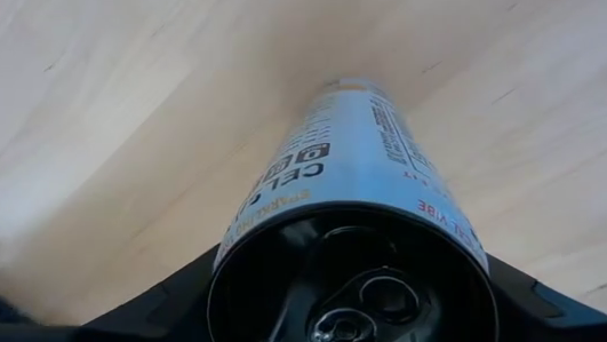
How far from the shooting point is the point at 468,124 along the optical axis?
0.213 meters

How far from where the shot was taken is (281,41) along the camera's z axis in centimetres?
19.6

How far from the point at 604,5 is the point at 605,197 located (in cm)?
11.2

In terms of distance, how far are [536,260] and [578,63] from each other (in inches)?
5.02

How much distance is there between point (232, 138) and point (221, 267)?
0.157 meters

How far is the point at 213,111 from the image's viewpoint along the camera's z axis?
21.2 cm

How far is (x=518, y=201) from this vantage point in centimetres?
23.2

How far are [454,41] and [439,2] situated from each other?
0.068 ft

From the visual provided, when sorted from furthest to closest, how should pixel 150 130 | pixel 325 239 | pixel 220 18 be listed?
pixel 150 130
pixel 220 18
pixel 325 239

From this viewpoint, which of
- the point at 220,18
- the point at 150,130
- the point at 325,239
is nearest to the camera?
the point at 325,239

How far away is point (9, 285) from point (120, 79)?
20.0 cm

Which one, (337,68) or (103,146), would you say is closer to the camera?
(337,68)

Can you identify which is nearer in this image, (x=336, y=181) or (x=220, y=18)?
(x=336, y=181)

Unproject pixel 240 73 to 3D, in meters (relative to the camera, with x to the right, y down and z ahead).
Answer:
(-0.035, -0.053, 0.203)

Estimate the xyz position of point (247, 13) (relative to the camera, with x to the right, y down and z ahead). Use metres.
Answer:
(-0.029, -0.080, 0.191)

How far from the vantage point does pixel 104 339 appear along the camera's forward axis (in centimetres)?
4.0

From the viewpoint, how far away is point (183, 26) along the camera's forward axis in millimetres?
194

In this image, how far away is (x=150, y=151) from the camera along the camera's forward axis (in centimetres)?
22.4

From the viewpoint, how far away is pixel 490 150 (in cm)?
21.9

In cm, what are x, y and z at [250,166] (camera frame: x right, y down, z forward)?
(-3.2, -0.3, 22.6)

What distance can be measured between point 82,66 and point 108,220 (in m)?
0.101

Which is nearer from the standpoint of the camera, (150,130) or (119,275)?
(150,130)

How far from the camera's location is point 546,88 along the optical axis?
204mm
